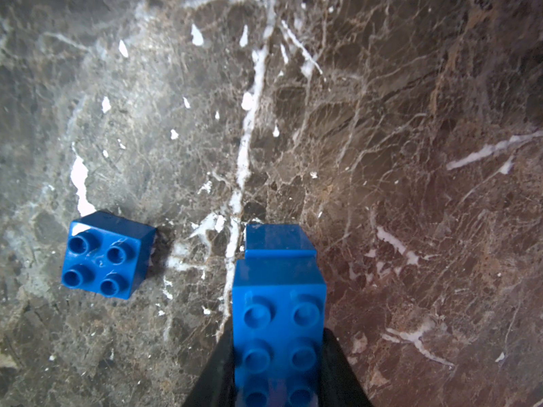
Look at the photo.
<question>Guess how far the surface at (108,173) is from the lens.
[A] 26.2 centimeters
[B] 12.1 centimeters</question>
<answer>[B]</answer>
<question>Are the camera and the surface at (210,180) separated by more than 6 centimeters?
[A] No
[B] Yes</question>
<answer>[B]</answer>
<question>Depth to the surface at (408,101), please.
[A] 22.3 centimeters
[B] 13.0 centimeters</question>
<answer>[B]</answer>
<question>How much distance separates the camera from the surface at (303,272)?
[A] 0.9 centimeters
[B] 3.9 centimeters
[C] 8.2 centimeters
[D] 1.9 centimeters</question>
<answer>[C]</answer>
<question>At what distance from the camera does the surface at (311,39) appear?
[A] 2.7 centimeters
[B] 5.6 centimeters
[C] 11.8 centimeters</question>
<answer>[C]</answer>
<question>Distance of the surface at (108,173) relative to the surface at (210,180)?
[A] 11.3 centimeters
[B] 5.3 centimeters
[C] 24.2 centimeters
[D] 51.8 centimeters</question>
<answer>[B]</answer>
